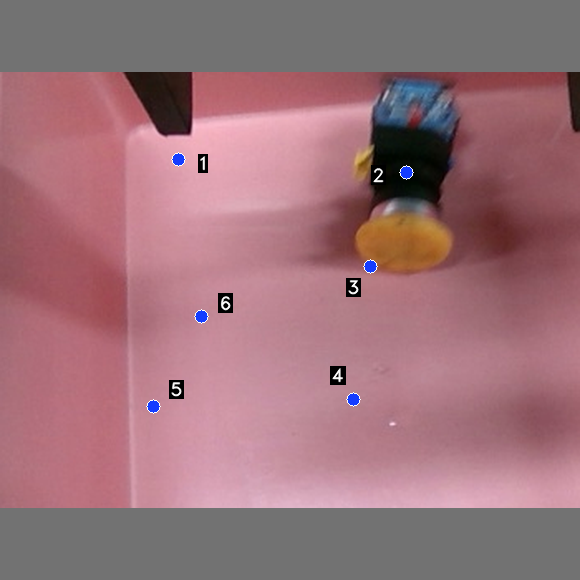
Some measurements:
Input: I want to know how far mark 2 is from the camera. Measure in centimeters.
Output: 26.7
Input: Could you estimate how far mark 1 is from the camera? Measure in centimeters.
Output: 31.2
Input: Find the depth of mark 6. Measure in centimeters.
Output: 28.2
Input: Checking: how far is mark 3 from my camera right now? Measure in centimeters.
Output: 28.6
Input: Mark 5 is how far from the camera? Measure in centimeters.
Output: 26.8
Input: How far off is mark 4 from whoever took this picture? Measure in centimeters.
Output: 26.4
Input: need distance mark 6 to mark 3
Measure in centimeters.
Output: 7.7
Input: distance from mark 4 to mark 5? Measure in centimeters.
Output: 8.4
